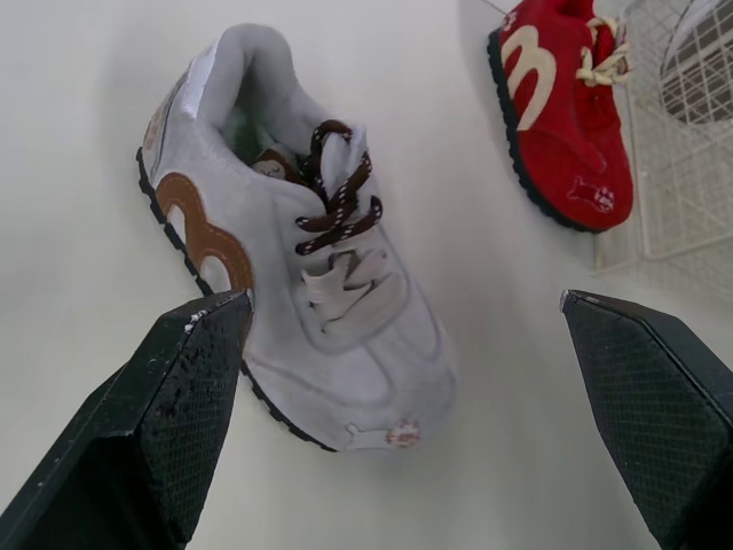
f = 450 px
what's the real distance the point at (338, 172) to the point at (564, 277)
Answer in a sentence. The straight-line distance between the point at (338, 172) and the point at (564, 277) is 7.3 inches.
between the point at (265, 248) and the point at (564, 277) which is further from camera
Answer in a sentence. In terms of distance to the camera, between the point at (265, 248) and the point at (564, 277) the larger belongs to the point at (564, 277).
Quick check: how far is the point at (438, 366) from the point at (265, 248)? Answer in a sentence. As the crow flies, the point at (438, 366) to the point at (265, 248) is 3.2 inches.
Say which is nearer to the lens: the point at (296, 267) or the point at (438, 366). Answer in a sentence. The point at (296, 267) and the point at (438, 366) differ in depth, and the closer of them is the point at (296, 267).
